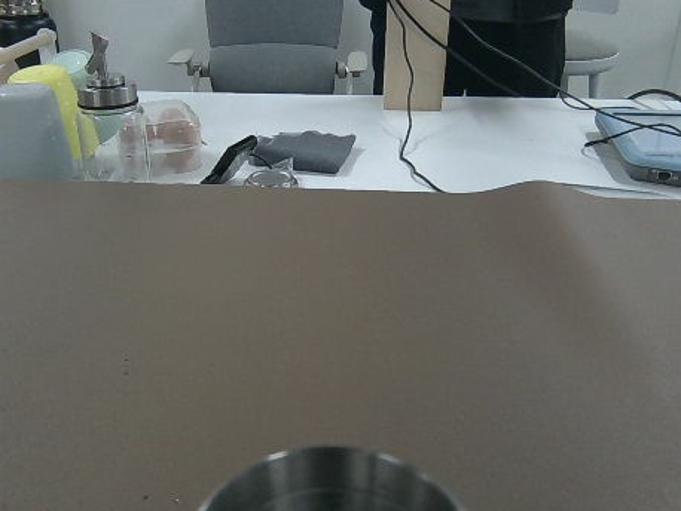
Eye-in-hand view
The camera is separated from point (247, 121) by 106.3 centimeters.
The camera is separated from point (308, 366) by 34.3 centimeters.
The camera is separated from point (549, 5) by 131.4 centimeters.
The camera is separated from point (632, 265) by 44.4 centimeters.
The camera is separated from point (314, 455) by 23.0 centimeters.
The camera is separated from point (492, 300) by 40.2 centimeters.
